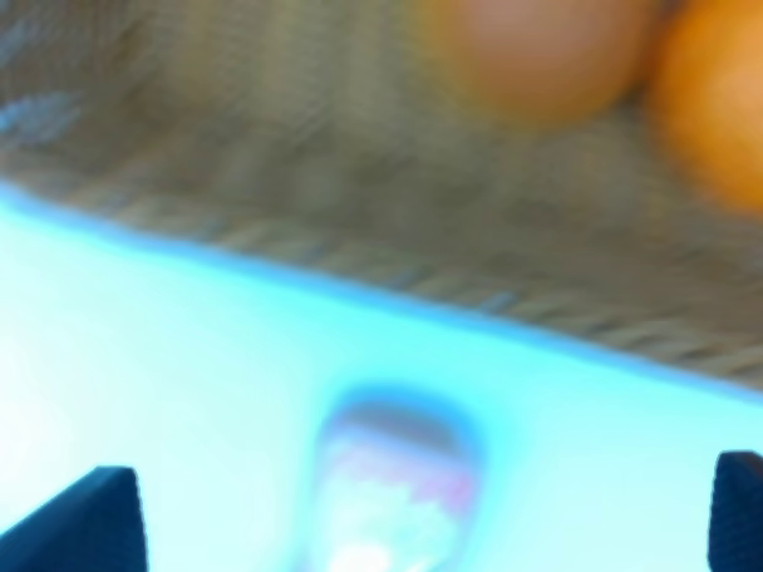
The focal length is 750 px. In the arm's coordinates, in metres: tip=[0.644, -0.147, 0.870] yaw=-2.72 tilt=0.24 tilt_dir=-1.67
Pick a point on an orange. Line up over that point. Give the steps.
Orange: pixel (536, 63)
Spot straight below the gripper: (359, 314)
Offset right in the picture ≈ 0.050 m
Offset up in the picture ≈ 0.080 m
Picture right, in the arm's axes = (cos(yaw), sin(yaw)) = (cos(-2.72), sin(-2.72)) = (-0.912, -0.409)
Picture up, in the arm's axes = (-sin(yaw), cos(yaw)) = (0.409, -0.912)
Move = offset right · picture right + offset up · picture up = 0.050 · (-0.912, -0.409) + 0.080 · (0.409, -0.912) = (-0.013, -0.093) m
Goal = tip + move = (0.644, -0.147) + (-0.013, -0.093) = (0.631, -0.240) m
Distance to move = √((-0.013)² + (-0.093)²) = 0.094 m
Lined up already (within 0.02 m)? 0.094 ≥ 0.02, so no
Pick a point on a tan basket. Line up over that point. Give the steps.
Tan basket: pixel (280, 131)
Spot straight below the gripper: (359, 314)
Offset right in the picture ≈ -0.025 m
Offset up in the picture ≈ 0.063 m
Picture right, in the arm's axes = (cos(yaw), sin(yaw)) = (cos(-2.72), sin(-2.72)) = (-0.912, -0.409)
Picture up, in the arm's axes = (-sin(yaw), cos(yaw)) = (0.409, -0.912)
Move = offset right · picture right + offset up · picture up = -0.025 · (-0.912, -0.409) + 0.063 · (0.409, -0.912) = (0.049, -0.047) m
Goal = tip + move = (0.644, -0.147) + (0.049, -0.047) = (0.693, -0.194) m
Distance to move = √(0.049² + (-0.047)²) = 0.068 m
Lined up already (within 0.02 m)? 0.068 ≥ 0.02, so no
